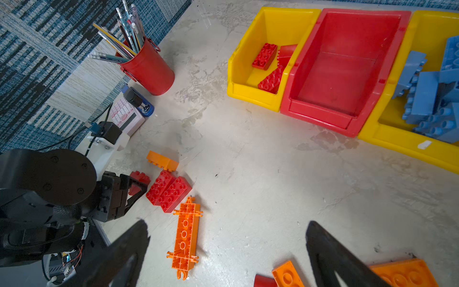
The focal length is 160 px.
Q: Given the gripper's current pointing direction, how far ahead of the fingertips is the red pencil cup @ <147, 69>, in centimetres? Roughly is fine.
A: 37
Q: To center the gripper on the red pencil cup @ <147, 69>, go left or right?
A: left
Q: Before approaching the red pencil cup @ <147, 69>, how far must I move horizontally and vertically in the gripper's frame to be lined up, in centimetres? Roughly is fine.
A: 20 to the left, 6 up
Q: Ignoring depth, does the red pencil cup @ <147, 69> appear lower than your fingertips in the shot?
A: no
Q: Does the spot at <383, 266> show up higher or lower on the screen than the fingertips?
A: lower
